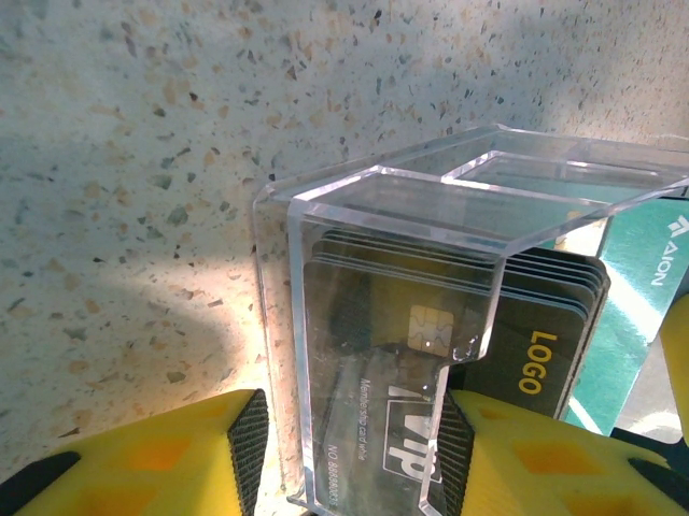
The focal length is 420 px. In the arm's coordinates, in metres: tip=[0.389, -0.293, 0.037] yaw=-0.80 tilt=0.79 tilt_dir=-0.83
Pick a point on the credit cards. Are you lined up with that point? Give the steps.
Credit cards: at (538, 355)
Where the gripper would land if lowered vertically: (340, 403)
Offset right in the picture: about 0.019 m
Offset up in the picture: about 0.024 m
Picture right, in the arm's axes = (cos(yaw), sin(yaw)) = (cos(-0.80), sin(-0.80)) = (0.697, -0.717)
Picture up, in the arm's axes = (-sin(yaw), cos(yaw)) = (0.717, 0.697)
Move = offset right * picture right + offset up * picture up = 0.019 * (0.697, -0.717) + 0.024 * (0.717, 0.697) = (0.030, 0.003) m
Goal = tip + move = (0.389, -0.293) + (0.030, 0.003) = (0.419, -0.290) m
Distance to move = sqrt(0.030^2 + 0.003^2) = 0.030 m
Lined up (within 0.02 m)? 0.030 >= 0.02, so no
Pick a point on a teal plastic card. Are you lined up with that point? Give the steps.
Teal plastic card: at (659, 263)
Where the gripper would land if lowered vertically: (340, 403)
Offset right in the picture: about 0.067 m
Offset up in the picture: about 0.026 m
Picture right, in the arm's axes = (cos(yaw), sin(yaw)) = (cos(-0.80), sin(-0.80)) = (0.697, -0.717)
Picture up, in the arm's axes = (-sin(yaw), cos(yaw)) = (0.717, 0.697)
Move = offset right * picture right + offset up * picture up = 0.067 * (0.697, -0.717) + 0.026 * (0.717, 0.697) = (0.065, -0.030) m
Goal = tip + move = (0.389, -0.293) + (0.065, -0.030) = (0.454, -0.323) m
Distance to move = sqrt(0.065^2 + (-0.030)^2) = 0.072 m
Lined up (within 0.02 m)? 0.072 >= 0.02, so no
